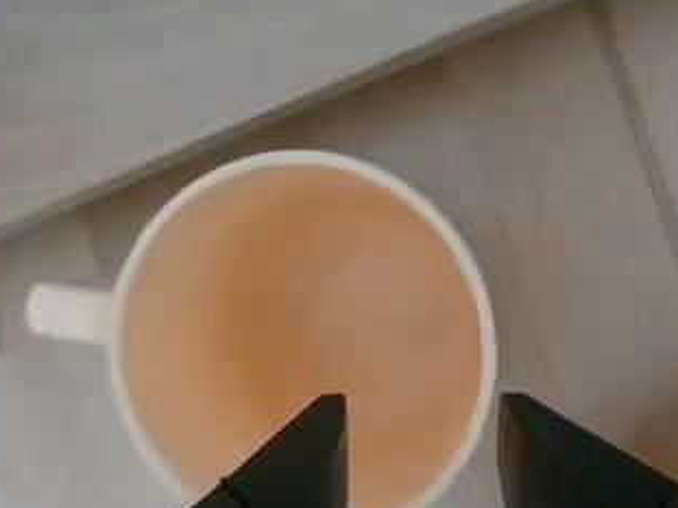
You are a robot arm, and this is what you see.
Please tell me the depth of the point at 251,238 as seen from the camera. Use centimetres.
18.5 centimetres
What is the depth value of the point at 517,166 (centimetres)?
22.6 centimetres
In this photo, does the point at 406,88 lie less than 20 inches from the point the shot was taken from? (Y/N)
Y
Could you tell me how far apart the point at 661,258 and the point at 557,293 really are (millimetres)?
33 millimetres
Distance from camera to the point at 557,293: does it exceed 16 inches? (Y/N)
N
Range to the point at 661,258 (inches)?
8.5 inches
